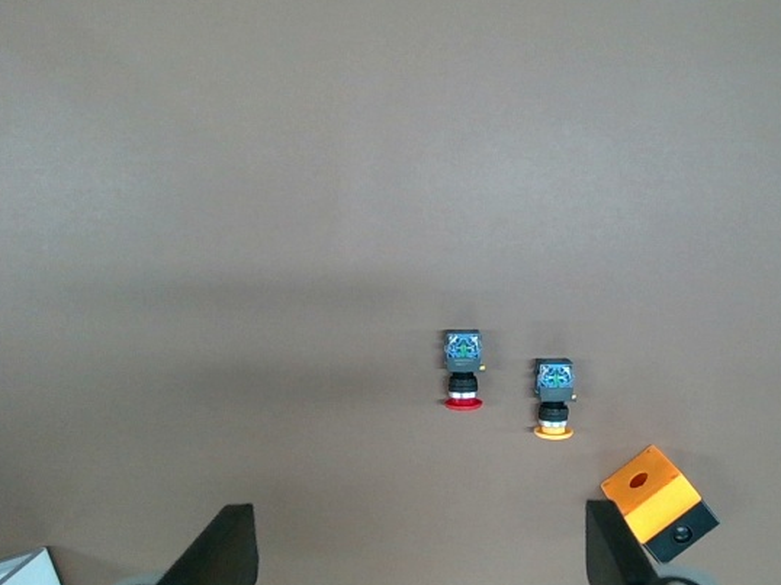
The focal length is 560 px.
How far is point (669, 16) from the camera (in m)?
0.52
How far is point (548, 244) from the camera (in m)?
0.55
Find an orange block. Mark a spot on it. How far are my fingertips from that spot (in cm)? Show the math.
Where the fingertips would meet: pixel (420, 511), depth ≈ 16.4 cm
Orange block: pixel (649, 489), depth ≈ 52.9 cm
Ahead = object depth - fingertip depth = 52.9 - 16.4 = 36.5 cm
Right of the fingertips ≈ 19.2 cm
Down from the fingertips ≈ 11.3 cm
Straight-line distance = sqrt(ahead^2 + right^2 + down^2) = sqrt(36.5^2 + 19.2^2 + 11.3^2) = 42.8 cm
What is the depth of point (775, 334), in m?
0.57
